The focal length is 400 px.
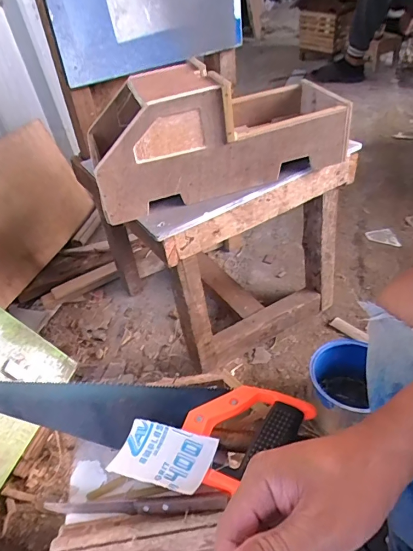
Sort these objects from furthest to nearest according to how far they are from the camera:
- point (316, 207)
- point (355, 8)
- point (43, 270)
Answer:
point (355, 8) > point (43, 270) > point (316, 207)

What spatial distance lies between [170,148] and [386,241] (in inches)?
30.24

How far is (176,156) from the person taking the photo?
0.570m

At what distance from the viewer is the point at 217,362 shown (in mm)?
840

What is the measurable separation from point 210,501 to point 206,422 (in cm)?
7.8

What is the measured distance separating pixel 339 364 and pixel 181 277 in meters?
0.375

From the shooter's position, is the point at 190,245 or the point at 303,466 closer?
the point at 303,466

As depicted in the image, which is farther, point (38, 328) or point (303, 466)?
point (38, 328)

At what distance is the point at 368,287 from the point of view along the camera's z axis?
3.251 ft

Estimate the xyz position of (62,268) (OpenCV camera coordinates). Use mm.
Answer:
(-402, -21, 1127)

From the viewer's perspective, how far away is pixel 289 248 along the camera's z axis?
43.59 inches

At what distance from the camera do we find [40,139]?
118.4 centimetres

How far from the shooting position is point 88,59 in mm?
688

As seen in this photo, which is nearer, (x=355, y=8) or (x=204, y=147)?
(x=204, y=147)

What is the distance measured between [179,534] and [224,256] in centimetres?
80.4

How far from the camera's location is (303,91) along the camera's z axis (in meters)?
0.689

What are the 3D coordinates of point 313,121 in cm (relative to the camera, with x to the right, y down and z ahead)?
(15.7, -22.6, 59.5)

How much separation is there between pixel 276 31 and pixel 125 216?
6.509 ft

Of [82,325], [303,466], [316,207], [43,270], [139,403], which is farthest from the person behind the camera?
[43,270]

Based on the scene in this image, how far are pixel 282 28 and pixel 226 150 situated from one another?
72.86 inches

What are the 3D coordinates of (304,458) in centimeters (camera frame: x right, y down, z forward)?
(5.8, 10.8, 24.0)

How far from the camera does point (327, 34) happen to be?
1.633 m

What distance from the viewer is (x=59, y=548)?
1.234 ft
